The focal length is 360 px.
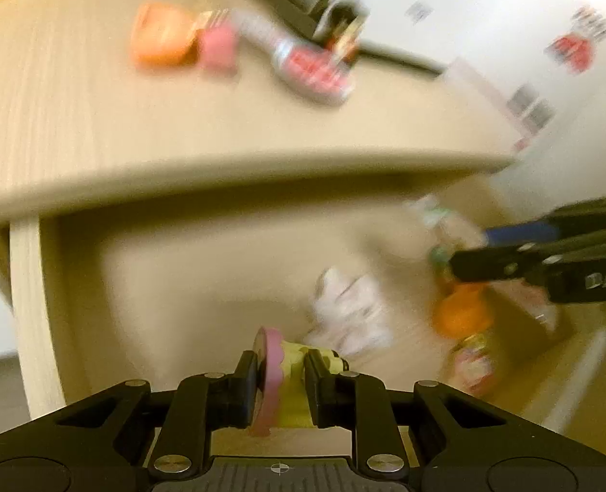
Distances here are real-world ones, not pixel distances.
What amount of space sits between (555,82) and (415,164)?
224 mm

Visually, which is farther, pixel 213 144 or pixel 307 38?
pixel 307 38

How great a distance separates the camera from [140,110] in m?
0.17

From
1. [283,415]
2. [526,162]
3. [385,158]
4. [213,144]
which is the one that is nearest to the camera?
[283,415]

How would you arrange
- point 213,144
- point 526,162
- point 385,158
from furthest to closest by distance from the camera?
point 526,162 → point 385,158 → point 213,144

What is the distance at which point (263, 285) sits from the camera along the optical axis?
27.3 centimetres

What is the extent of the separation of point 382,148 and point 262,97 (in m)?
0.09

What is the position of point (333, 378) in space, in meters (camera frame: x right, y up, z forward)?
(0.010, -0.040, 0.105)

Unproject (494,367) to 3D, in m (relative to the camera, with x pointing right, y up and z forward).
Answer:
(0.205, -0.123, 0.327)

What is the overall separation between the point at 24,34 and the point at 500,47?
460 mm

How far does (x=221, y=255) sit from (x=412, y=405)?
213 millimetres

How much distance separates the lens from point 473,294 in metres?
0.33

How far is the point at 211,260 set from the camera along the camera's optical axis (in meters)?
0.27

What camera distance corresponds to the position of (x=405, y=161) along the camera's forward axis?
254mm

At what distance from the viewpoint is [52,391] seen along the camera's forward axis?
0.10m

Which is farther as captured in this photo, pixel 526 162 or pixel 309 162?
pixel 526 162

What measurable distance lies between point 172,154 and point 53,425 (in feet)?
0.43

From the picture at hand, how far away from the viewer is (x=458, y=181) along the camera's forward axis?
364mm

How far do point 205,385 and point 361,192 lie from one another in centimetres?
32.8

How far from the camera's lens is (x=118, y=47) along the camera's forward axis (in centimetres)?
20.2

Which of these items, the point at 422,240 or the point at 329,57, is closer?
the point at 329,57

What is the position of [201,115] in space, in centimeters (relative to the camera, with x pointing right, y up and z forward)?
(-5.4, 7.2, 18.2)

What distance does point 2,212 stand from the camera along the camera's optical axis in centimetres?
12.0
